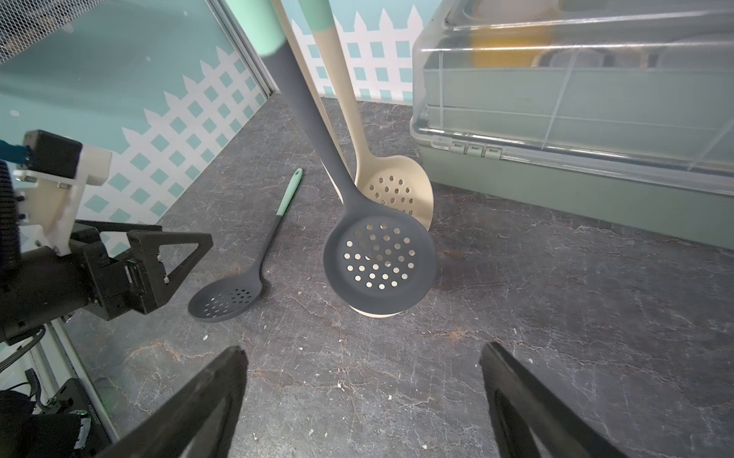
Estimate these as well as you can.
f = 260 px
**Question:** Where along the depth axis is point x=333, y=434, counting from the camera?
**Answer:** About 29.7 centimeters

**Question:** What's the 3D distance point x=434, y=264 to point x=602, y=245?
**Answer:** About 25.6 centimeters

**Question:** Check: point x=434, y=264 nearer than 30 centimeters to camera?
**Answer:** Yes

